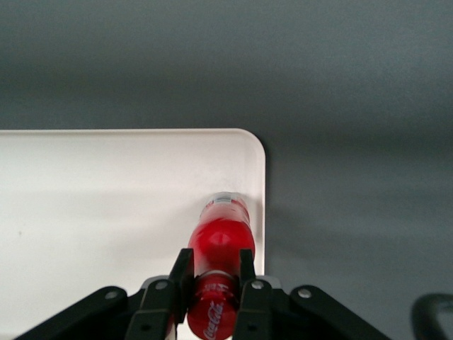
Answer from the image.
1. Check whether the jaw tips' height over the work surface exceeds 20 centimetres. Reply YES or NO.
NO
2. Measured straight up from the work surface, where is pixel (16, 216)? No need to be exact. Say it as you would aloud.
Zero centimetres
